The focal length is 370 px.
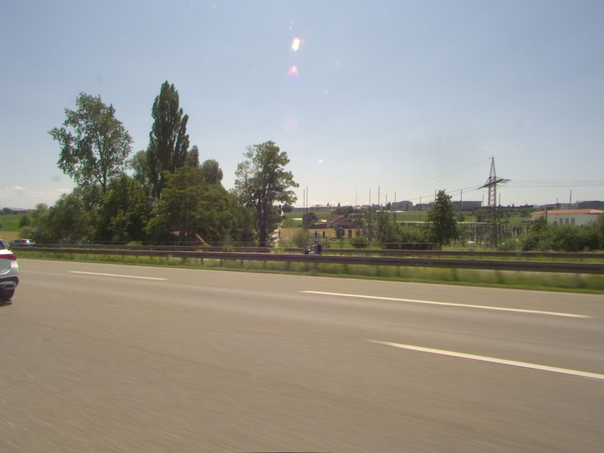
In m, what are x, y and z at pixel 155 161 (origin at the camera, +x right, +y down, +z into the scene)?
(-27.49, -11.76, 68.23)

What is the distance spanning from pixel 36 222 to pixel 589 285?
80.3 metres

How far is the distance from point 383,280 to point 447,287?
224cm

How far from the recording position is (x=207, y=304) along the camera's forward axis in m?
8.38

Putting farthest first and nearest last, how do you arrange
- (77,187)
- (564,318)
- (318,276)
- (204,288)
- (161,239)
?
1. (77,187)
2. (161,239)
3. (318,276)
4. (204,288)
5. (564,318)

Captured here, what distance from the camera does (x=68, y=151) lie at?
64687 millimetres

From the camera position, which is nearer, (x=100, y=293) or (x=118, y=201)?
(x=100, y=293)

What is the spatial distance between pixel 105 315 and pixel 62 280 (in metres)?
7.41

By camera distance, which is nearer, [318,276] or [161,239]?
[318,276]

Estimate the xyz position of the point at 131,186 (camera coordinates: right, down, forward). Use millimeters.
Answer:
(-28728, -6536, 61265)

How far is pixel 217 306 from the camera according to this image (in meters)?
8.20

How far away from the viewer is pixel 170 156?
71.2 meters

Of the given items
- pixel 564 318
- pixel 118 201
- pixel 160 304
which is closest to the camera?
pixel 564 318

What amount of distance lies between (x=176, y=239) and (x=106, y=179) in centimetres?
2969

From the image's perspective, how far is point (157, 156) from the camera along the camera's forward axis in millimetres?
69268

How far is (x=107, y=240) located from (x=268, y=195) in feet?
87.8

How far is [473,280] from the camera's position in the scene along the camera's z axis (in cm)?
1253

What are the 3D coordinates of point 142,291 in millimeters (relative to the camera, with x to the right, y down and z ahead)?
(-4567, 1787, 10397)

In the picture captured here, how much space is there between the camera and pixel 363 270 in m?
14.3

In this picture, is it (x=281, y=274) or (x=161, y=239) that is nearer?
(x=281, y=274)

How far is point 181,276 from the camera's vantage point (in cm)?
1466

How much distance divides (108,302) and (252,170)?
47243mm

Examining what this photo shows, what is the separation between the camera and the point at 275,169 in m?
56.6
